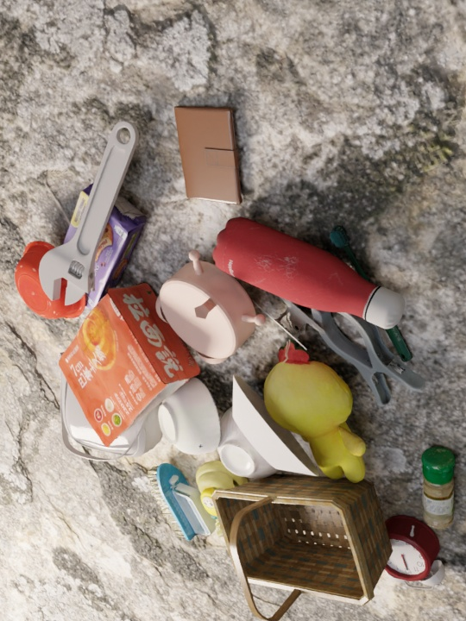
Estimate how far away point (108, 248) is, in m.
1.10
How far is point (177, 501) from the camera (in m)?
1.27
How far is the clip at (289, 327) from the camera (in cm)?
102.0
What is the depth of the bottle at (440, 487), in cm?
102.6
